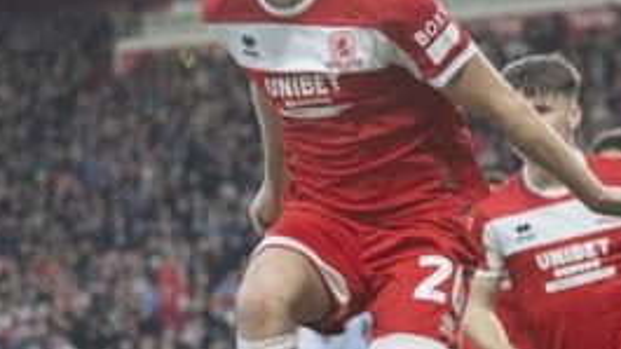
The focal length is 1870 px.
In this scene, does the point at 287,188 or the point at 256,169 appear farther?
the point at 256,169

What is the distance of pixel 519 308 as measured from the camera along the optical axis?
7.72 meters

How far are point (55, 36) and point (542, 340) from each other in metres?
39.8

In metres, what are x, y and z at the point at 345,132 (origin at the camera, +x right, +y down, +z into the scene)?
(0.11, -0.14, 6.05)

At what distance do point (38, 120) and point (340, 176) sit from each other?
3855cm

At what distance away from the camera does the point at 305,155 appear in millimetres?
6146

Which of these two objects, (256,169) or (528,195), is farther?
(256,169)

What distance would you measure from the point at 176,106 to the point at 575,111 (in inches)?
1378

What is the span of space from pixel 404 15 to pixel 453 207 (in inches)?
28.7

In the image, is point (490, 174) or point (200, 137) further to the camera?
point (200, 137)

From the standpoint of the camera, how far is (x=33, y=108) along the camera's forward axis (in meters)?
44.3

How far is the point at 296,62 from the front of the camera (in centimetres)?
599

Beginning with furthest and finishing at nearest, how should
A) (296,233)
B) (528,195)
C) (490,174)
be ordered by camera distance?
(490,174)
(528,195)
(296,233)

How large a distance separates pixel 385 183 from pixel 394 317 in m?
0.46

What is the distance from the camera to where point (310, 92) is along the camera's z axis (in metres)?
6.02

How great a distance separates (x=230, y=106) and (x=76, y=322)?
7.90 metres

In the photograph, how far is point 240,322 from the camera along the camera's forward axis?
19.0ft

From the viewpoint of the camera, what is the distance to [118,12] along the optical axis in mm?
46417

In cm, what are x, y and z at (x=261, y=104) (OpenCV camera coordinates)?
(-16, -24, 633)

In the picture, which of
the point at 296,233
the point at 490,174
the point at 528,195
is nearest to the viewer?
the point at 296,233

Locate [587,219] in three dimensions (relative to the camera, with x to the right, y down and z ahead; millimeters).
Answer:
(1133, 182, 7611)

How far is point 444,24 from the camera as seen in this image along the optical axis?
19.2 feet

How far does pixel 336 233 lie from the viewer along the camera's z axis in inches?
236
